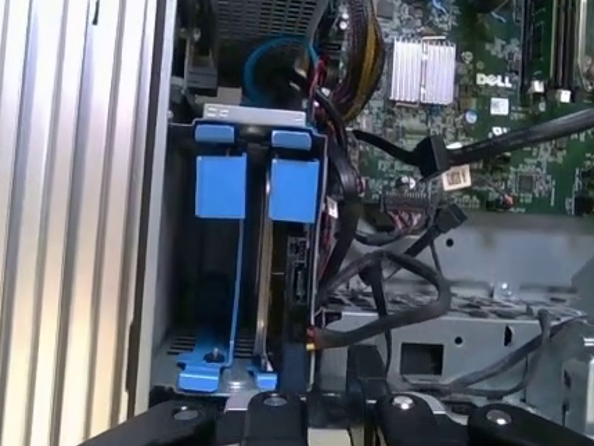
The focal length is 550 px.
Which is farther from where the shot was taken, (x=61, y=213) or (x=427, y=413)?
(x=61, y=213)

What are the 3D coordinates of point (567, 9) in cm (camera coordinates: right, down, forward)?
(19.0, -15.0, 37.9)

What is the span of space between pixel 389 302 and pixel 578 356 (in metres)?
0.111

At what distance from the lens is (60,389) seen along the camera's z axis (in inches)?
14.68

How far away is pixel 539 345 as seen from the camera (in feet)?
0.938

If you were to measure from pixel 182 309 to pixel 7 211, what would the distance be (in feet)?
0.449

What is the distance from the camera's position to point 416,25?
0.374 meters

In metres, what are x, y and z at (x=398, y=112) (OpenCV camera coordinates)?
(0.069, -0.076, 0.374)

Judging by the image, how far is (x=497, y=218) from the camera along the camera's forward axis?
0.398 metres

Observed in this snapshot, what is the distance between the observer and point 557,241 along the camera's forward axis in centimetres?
40.4

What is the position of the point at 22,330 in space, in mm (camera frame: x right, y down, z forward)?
(-186, 73, 369)

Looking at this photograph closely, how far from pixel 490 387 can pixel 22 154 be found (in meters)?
0.327

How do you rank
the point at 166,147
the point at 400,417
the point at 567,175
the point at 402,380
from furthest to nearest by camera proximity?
the point at 567,175, the point at 402,380, the point at 166,147, the point at 400,417

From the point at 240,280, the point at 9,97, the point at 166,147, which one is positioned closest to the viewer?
the point at 166,147

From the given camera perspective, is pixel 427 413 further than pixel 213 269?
No

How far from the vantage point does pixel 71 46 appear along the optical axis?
14.54 inches

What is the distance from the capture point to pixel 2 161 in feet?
1.194

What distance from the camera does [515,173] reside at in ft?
1.269

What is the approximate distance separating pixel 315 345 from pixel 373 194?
0.164m

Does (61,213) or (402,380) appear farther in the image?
(61,213)

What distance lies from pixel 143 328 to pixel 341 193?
4.47 inches

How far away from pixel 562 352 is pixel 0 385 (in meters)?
0.347

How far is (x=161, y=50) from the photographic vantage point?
0.213 m
